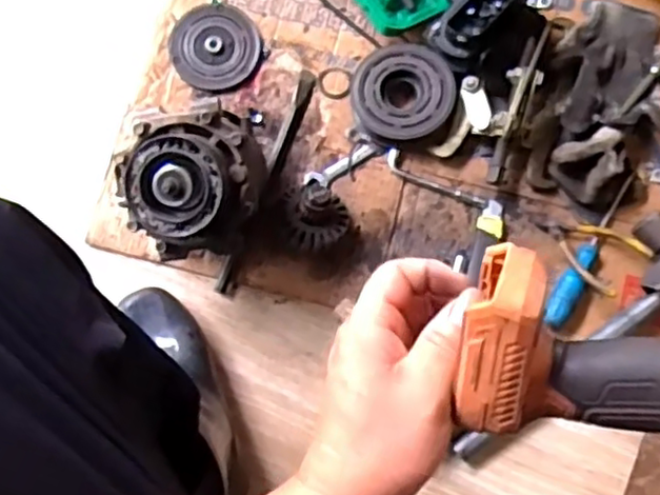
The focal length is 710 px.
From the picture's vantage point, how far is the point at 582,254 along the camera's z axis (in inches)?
30.23

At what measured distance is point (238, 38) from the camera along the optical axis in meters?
0.837

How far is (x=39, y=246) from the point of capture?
0.363m

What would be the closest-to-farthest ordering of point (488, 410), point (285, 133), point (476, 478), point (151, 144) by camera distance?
point (488, 410), point (151, 144), point (476, 478), point (285, 133)

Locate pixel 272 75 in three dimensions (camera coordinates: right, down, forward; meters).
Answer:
(-0.068, -0.203, 0.832)

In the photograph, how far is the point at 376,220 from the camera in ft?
2.598

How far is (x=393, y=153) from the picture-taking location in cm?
80.2

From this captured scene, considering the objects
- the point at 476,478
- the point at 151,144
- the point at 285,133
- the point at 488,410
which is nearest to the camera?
the point at 488,410

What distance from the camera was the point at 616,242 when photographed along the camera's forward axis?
0.778m

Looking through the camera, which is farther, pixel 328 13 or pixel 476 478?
pixel 328 13

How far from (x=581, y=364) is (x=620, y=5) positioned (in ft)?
2.146

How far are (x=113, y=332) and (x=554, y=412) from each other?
0.748 ft

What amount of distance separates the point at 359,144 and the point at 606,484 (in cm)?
44.5

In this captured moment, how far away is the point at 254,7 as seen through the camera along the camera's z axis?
0.853m

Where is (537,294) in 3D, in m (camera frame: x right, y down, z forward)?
(0.090, 0.020, 0.311)

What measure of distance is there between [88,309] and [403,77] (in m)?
0.523

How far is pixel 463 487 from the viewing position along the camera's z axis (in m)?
0.733

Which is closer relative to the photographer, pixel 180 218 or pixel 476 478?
pixel 180 218

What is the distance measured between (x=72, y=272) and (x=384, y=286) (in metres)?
0.171

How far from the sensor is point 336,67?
2.746ft

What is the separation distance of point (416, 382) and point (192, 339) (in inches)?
17.23

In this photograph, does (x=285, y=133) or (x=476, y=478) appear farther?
(x=285, y=133)

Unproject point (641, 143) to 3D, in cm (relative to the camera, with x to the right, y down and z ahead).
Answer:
(35.0, -11.7, 81.3)
